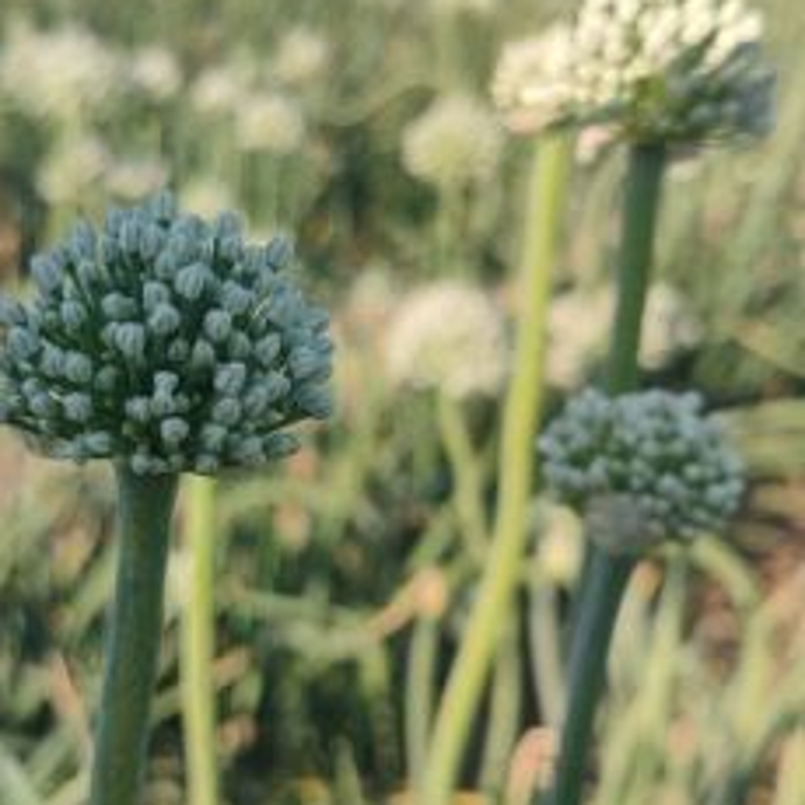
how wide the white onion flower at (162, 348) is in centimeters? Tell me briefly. Approximately 6.4 cm.
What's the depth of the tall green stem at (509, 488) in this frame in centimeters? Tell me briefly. Around 68.3 cm.
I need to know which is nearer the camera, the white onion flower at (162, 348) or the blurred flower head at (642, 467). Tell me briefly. The white onion flower is nearer.
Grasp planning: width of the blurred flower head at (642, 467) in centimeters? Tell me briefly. That'd be about 5.0 cm.
